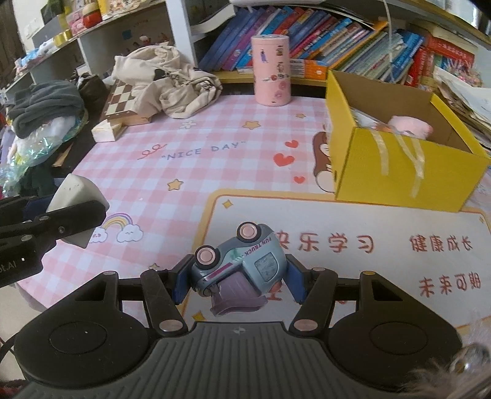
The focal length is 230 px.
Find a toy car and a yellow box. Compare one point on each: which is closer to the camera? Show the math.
Toy car: at (254, 254), depth ≈ 12.0 cm
Yellow box: at (372, 168), depth ≈ 24.2 cm
Comparison: 12.0 < 24.2
Closer: toy car
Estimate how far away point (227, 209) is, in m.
0.313
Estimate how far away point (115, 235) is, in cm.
30.5
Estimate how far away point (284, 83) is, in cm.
45.2
